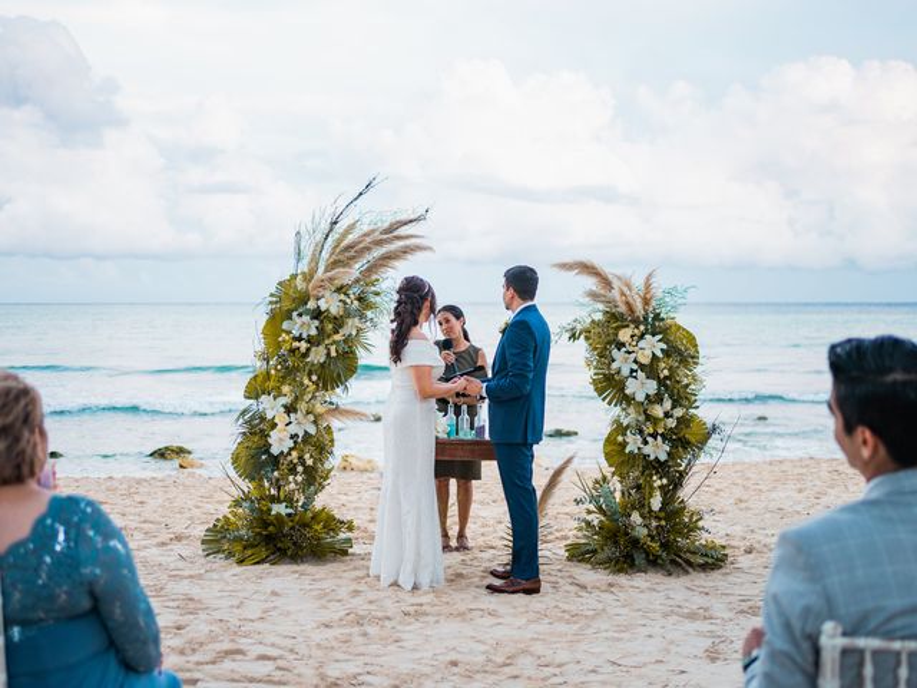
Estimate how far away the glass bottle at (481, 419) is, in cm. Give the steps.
Opposite edges: (480, 399), (480, 439)
Real size ≈ 30.7 cm
Apparent size = 439 - 399 = 40 px
Focal length ≈ 1050 px
Distance = focal length × real size / apparent size = 1050 × 30.7 / 40 = 805.9 cm
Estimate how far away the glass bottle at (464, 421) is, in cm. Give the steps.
Opposite edges: (465, 403), (465, 439)
Real size ≈ 27.3 cm
Apparent size = 439 - 403 = 36 px
Distance = focal length × real size / apparent size = 1050 × 27.3 / 36 = 796.2 cm
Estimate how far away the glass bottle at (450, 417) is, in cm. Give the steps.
Opposite edges: (450, 402), (450, 438)
Real size ≈ 27.6 cm
Apparent size = 438 - 402 = 36 px
Distance = focal length × real size / apparent size = 1050 × 27.6 / 36 = 805.0 cm
